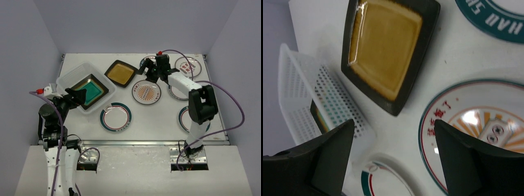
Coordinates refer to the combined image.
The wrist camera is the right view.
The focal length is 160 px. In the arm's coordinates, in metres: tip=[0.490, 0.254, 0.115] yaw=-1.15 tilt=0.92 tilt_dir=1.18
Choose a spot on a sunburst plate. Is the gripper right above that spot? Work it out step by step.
Sunburst plate: pixel (467, 102)
Going straight down, the gripper lands at: (449, 100)
Offset right in the picture ≈ 0.024 m
Offset up in the picture ≈ 0.000 m
Picture right, in the arm's axes = (cos(yaw), sin(yaw)) = (cos(-1.15), sin(-1.15)) = (0.408, -0.913)
Picture up, in the arm's axes = (-sin(yaw), cos(yaw)) = (0.913, 0.408)
Move = offset right * picture right + offset up * picture up = 0.024 * (0.408, -0.913) + 0.000 * (0.913, 0.408) = (0.010, -0.022) m
Goal = tip + move = (0.490, 0.254) + (0.010, -0.022) = (0.500, 0.232) m
Distance to move = sqrt(0.010^2 + (-0.022)^2) = 0.024 m
Lined up (within 0.02 m)? 0.024 >= 0.02, so no
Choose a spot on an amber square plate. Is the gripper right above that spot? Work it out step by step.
Amber square plate: pixel (383, 49)
Going straight down, the gripper lands at: (449, 100)
Offset right in the picture ≈ -0.134 m
Offset up in the picture ≈ 0.081 m
Picture right, in the arm's axes = (cos(yaw), sin(yaw)) = (cos(-1.15), sin(-1.15)) = (0.408, -0.913)
Picture up, in the arm's axes = (-sin(yaw), cos(yaw)) = (0.913, 0.408)
Move = offset right * picture right + offset up * picture up = -0.134 * (0.408, -0.913) + 0.081 * (0.913, 0.408) = (0.019, 0.155) m
Goal = tip + move = (0.490, 0.254) + (0.019, 0.155) = (0.509, 0.409) m
Distance to move = sqrt(0.019^2 + 0.155^2) = 0.156 m
Lined up (within 0.02 m)? 0.156 >= 0.02, so no
